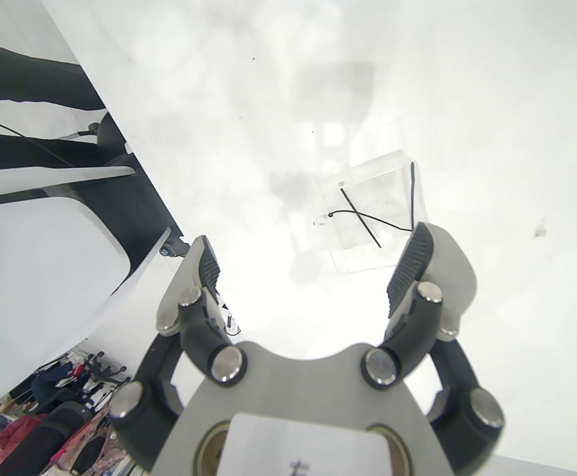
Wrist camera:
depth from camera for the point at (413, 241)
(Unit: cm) 9.6 centimeters
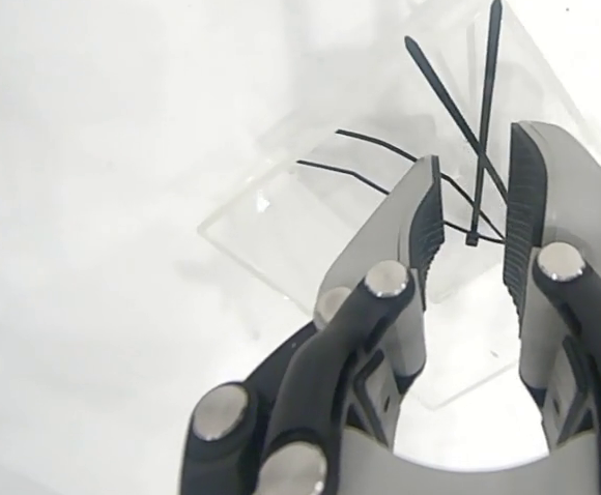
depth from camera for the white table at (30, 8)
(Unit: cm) 15.1 centimeters
